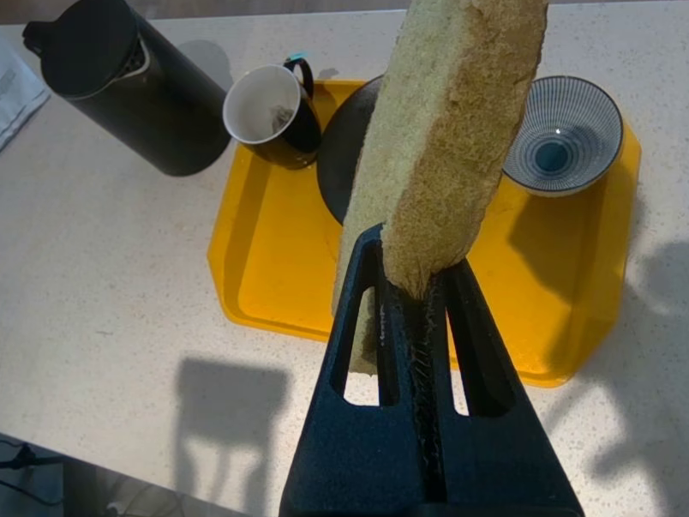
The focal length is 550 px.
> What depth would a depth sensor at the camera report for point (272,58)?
28.3 in.
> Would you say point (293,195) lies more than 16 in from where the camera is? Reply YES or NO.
YES.
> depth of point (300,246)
24.9 in.
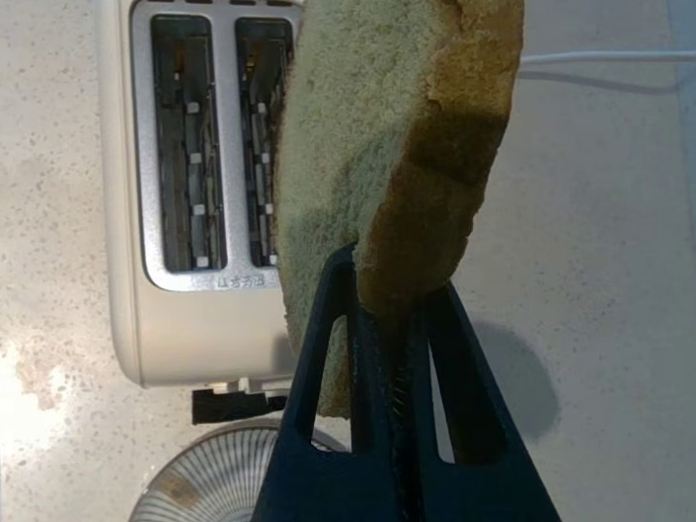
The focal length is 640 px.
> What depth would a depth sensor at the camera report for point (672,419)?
22.4 in.
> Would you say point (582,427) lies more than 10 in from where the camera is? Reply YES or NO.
YES.
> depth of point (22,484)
16.5 in.
